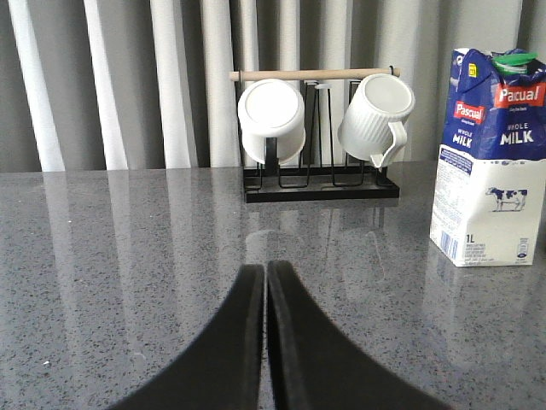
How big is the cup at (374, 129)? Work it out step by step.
Physical span ≈ 11.7 cm
Edge pixels: (360, 159), (399, 79)
Apparent span = √((399 - 360)² + (159 - 79)²) = 89 px
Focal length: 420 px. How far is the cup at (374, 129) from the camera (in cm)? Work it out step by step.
Depth = focal length · physical span / apparent span = 420 · 11.7 / 89 = 55.2 cm
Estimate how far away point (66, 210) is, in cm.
57.6
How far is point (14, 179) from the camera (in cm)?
71.9
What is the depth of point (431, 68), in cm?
76.4
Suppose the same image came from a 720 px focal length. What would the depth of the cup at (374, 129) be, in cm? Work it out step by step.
Depth = focal length · physical span / apparent span = 720 · 11.7 / 89 = 94.7 cm
